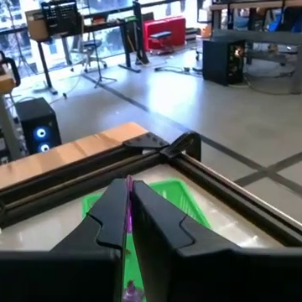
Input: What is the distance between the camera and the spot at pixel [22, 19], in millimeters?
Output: 3295 millimeters
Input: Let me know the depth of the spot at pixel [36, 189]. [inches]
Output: 15 inches
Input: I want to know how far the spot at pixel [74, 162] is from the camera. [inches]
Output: 17 inches
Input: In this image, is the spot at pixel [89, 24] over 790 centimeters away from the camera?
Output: no
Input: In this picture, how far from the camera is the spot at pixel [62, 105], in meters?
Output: 3.23 meters
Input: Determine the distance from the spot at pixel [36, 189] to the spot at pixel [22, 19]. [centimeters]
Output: 371 centimeters
